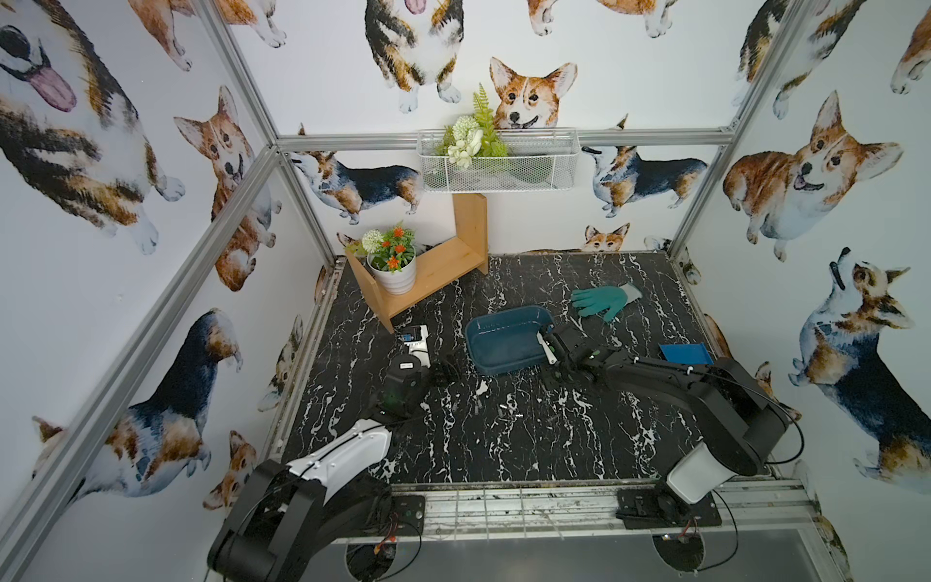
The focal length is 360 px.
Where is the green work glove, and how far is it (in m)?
(612, 300), 1.101 m
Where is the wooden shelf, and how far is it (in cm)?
(443, 262), 116.2 cm
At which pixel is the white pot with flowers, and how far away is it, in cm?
(391, 253), 94.4 cm
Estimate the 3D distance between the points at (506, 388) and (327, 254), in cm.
75.8
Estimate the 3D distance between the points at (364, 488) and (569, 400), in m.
0.505
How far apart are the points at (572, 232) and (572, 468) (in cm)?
72.7
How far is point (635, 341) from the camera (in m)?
1.023
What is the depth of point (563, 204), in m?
1.142
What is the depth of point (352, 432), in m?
0.578
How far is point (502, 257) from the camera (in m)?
1.247
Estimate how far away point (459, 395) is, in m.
0.925
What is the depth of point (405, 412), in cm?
67.1
